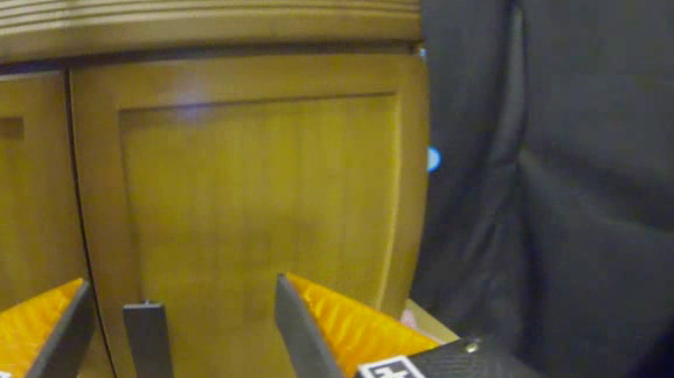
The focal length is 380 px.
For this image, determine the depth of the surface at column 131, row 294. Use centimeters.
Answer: Maybe 24 centimeters.
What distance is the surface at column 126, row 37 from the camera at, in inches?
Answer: Maybe 7 inches.
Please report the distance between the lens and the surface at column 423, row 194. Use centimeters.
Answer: It's 32 centimeters away.
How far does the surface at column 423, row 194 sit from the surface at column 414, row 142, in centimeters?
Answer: Roughly 5 centimeters in a straight line.
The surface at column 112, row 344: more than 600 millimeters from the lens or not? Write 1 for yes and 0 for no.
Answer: 0
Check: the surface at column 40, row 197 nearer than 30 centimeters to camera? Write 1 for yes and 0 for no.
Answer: 1
